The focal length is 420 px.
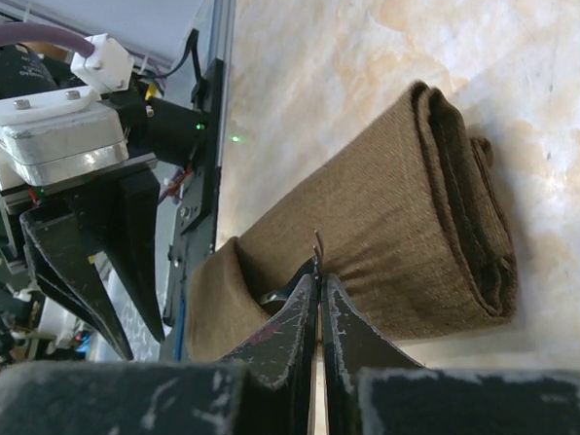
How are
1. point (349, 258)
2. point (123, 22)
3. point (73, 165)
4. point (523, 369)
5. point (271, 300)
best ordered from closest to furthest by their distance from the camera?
point (523, 369), point (349, 258), point (73, 165), point (271, 300), point (123, 22)

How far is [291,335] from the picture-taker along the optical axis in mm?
90

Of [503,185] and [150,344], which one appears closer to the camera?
[503,185]

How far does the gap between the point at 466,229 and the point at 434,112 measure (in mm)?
41

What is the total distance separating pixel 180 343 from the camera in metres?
0.403

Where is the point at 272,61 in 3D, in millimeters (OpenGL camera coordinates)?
(-13, 130, -358)

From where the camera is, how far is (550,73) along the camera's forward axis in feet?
0.427

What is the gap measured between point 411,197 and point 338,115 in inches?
4.88

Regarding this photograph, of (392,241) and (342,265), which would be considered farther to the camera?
(342,265)

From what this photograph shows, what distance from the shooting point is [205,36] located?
0.592 metres

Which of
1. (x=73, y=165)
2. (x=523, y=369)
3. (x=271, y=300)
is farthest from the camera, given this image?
(x=271, y=300)

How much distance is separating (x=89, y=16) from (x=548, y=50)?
2.443ft

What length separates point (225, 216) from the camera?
0.379 metres

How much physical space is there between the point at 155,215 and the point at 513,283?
209 mm

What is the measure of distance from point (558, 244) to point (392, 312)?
2.26 inches

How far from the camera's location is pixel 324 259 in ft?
0.591

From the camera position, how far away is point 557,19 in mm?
132

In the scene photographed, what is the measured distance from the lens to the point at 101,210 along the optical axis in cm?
26.0

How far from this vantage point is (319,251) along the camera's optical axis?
0.595 feet

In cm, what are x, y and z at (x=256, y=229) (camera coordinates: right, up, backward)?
(-1.8, -0.7, -24.3)

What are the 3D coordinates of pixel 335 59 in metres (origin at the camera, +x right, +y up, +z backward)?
(0.029, 0.098, -0.262)

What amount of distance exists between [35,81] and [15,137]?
0.407 ft
